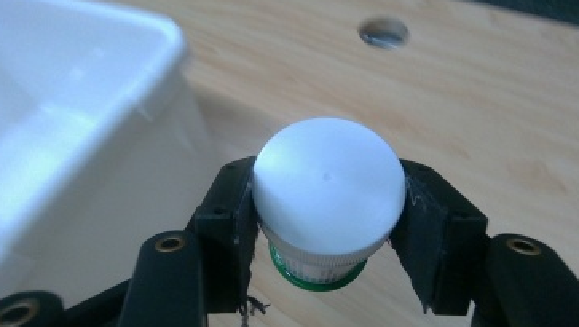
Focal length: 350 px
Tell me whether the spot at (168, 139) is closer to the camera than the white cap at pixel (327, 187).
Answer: nope
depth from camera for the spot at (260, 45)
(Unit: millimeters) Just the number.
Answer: 361
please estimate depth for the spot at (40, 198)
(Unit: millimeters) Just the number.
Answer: 129
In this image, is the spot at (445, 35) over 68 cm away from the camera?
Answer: nope
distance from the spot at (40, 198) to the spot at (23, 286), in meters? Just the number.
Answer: 0.041
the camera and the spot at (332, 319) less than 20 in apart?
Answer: yep
